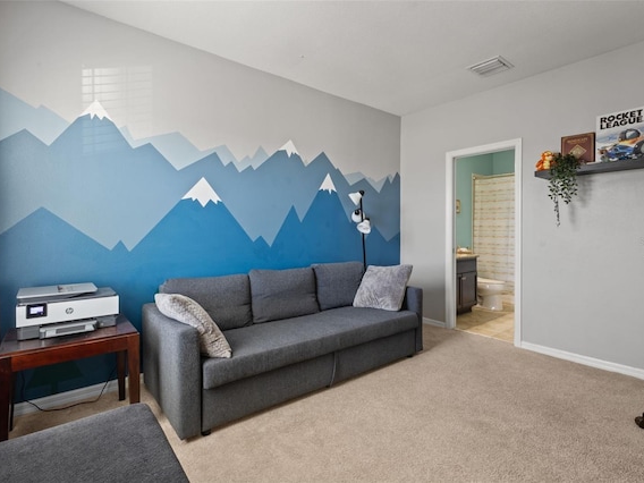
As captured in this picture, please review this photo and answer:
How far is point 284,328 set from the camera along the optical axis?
271cm

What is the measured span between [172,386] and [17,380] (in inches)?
44.0

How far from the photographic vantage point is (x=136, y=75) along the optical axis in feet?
8.61

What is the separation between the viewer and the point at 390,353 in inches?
120

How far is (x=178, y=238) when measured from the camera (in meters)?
2.84

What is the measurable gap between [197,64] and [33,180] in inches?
59.4

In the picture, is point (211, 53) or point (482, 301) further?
point (482, 301)

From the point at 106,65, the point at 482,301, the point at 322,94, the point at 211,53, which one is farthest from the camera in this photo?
the point at 482,301

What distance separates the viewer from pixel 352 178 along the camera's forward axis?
4.12 metres

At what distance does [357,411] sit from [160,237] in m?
1.92

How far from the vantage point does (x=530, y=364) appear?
314 cm

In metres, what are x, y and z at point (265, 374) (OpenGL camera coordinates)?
(-0.36, -0.85, -2.27)

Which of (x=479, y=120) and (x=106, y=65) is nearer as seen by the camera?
(x=106, y=65)

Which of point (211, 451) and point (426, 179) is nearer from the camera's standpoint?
point (211, 451)

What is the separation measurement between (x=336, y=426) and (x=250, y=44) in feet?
9.41

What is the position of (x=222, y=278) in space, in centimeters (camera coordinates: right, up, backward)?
(-80, -30, -285)

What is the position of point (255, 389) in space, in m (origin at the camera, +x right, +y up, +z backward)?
(-0.42, -0.93, -2.22)

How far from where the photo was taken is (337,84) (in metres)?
3.65

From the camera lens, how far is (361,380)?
279 cm

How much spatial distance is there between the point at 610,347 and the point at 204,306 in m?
3.36

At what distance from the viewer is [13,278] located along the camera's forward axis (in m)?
2.20

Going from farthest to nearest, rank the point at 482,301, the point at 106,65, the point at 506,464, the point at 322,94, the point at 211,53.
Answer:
the point at 482,301
the point at 322,94
the point at 211,53
the point at 106,65
the point at 506,464

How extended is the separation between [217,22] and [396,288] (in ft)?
8.43
